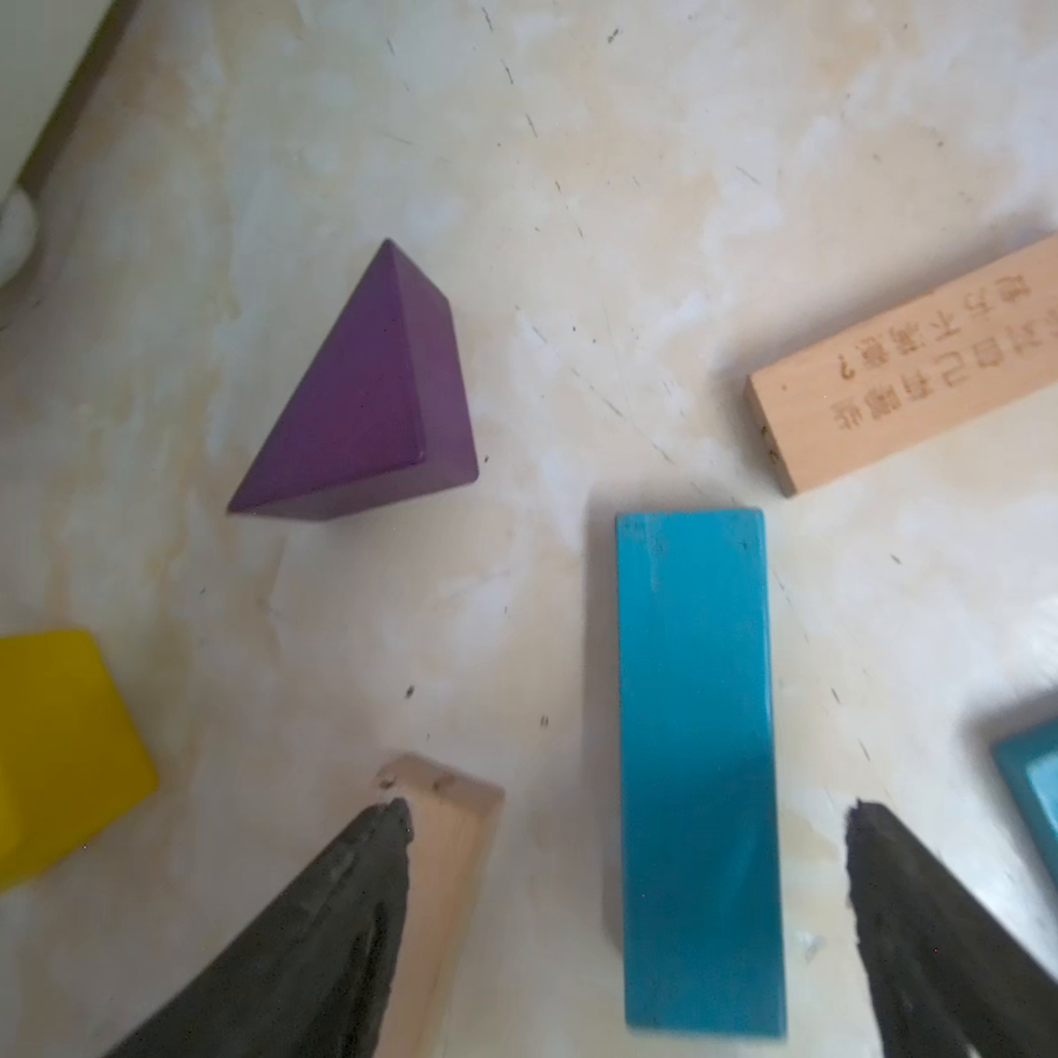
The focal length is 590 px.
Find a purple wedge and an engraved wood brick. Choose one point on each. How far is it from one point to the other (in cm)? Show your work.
Purple wedge: at (365, 402), depth ≈ 10.6 cm
Engraved wood brick: at (963, 350), depth ≈ 10.9 cm
Gap in the image plane ≈ 10.9 cm
Depth gap = 10.9 - 10.6 = 0.3 cm
Straight-line distance = √(gap in the image plane² + depth gap²) = √(10.9² + 0.3²) = 10.9 cm
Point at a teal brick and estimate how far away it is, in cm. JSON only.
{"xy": [696, 771], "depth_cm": 10.6}
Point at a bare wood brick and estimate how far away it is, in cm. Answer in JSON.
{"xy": [451, 897], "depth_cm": 11.0}
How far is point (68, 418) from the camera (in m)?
0.146
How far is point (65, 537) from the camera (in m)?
0.143
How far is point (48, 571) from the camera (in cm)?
14.3
